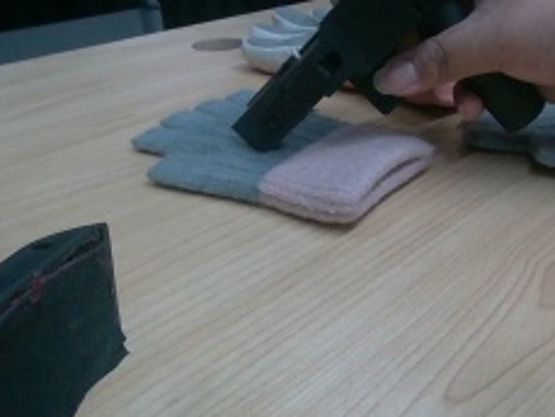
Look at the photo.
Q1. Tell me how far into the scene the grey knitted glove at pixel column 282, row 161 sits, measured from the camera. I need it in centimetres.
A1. about 27 centimetres

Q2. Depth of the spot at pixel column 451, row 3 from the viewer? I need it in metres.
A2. about 0.24 metres

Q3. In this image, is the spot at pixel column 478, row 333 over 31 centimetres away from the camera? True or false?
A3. false

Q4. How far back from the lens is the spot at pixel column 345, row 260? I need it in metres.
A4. about 0.21 metres

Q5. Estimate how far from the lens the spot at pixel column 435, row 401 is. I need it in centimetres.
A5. about 15 centimetres

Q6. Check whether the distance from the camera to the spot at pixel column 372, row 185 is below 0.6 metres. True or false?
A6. true

